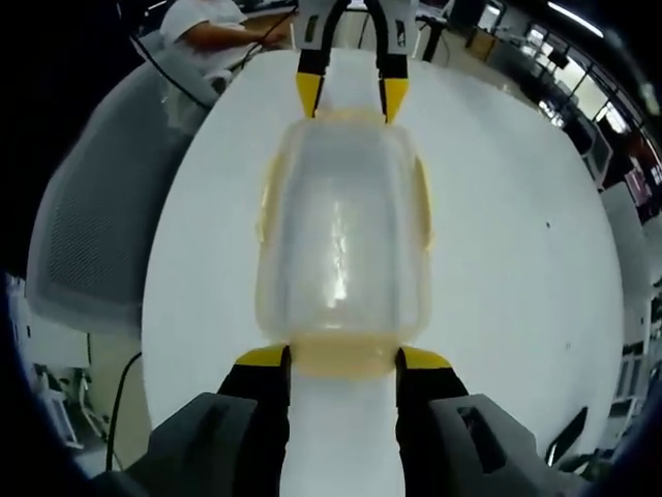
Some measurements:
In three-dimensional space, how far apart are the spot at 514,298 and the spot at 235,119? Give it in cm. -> 46.0
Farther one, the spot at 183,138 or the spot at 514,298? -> spot at 183,138
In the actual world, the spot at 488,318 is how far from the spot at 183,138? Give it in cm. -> 49.9
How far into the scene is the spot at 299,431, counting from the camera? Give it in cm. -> 15.0
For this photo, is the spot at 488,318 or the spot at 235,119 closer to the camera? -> spot at 488,318
